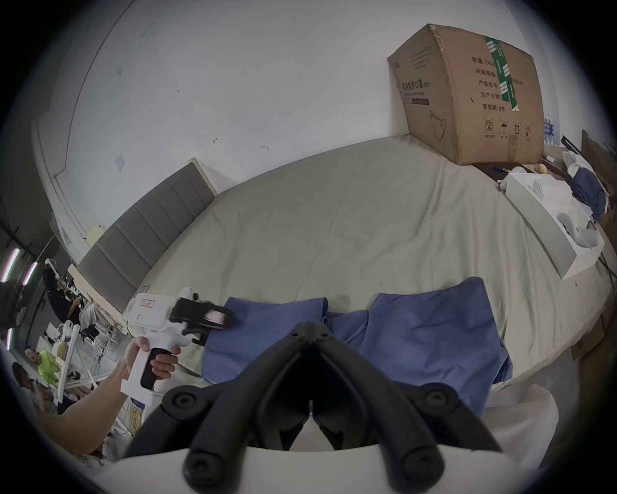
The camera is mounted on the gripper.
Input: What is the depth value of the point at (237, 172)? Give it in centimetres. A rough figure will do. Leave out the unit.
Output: 126
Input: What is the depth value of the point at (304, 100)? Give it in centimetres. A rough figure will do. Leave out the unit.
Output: 86
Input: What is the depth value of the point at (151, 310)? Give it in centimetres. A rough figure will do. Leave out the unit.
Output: 21
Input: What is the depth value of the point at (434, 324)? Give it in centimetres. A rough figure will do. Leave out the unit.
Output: 17
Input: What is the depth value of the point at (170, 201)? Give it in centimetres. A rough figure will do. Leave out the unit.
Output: 96
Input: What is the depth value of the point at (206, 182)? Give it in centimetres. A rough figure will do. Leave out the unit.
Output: 128
